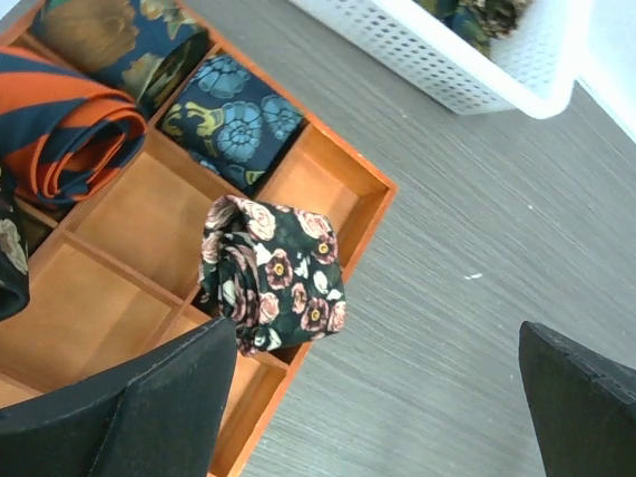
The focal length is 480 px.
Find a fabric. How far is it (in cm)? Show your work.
Location: (60, 127)
Opposite edges: (14, 187), (65, 69)
Apparent span = sqrt((65 - 14)**2 + (187 - 69)**2) = 129 px
Actual span ~ 7.2 cm
Distance = focal length * actual span / apparent span = 480 * 7.2 / 129 = 26.8 cm
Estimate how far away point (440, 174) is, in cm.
49.0
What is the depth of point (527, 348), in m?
0.140
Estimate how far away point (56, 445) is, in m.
0.067
